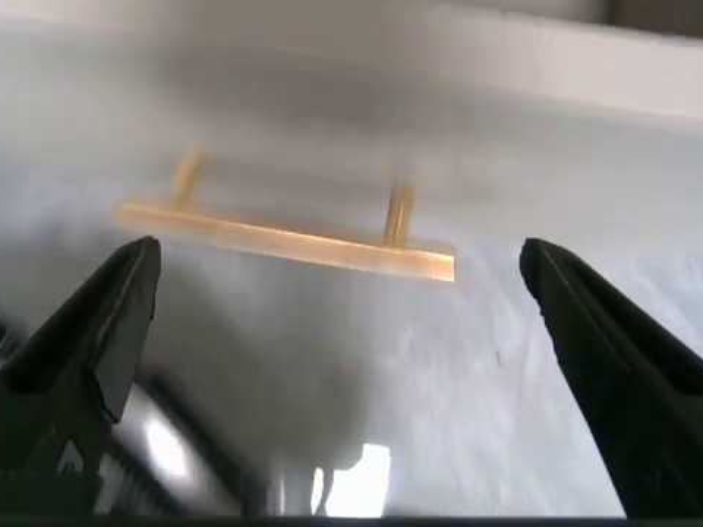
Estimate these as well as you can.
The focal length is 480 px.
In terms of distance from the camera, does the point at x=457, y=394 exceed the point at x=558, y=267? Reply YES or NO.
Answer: YES
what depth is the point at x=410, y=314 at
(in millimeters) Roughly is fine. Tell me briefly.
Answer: Roughly 638 mm.
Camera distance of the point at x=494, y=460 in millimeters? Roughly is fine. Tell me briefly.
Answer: I'd say 635 mm.
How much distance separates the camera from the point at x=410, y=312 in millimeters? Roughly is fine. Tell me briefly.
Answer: Its depth is about 638 mm.
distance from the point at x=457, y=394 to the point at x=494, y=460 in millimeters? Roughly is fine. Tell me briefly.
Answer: Estimated: 96 mm.
